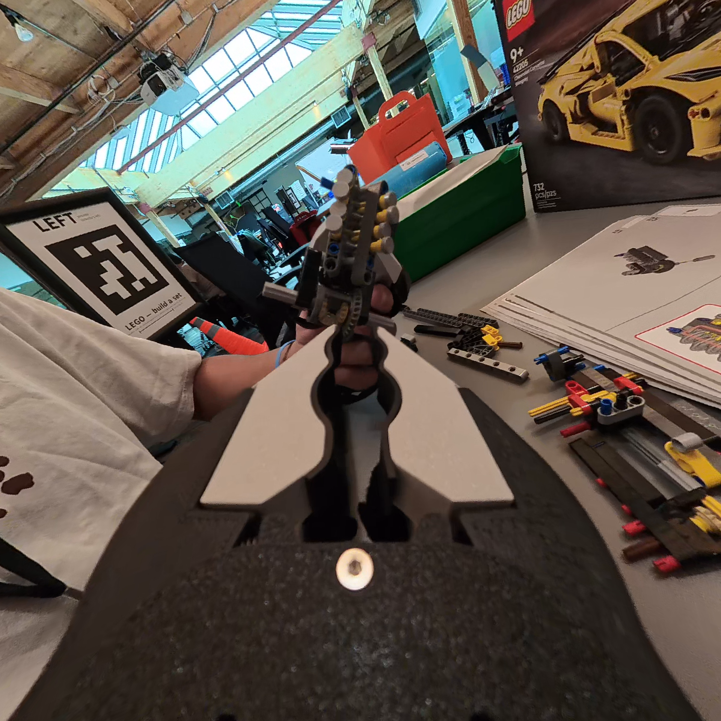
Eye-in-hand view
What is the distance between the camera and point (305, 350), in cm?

11.4 centimeters

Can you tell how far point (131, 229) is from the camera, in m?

0.675 meters

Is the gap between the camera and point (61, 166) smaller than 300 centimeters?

nope

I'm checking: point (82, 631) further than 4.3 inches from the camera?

nope

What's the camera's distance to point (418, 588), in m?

0.047 meters

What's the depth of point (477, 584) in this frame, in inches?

1.9 inches

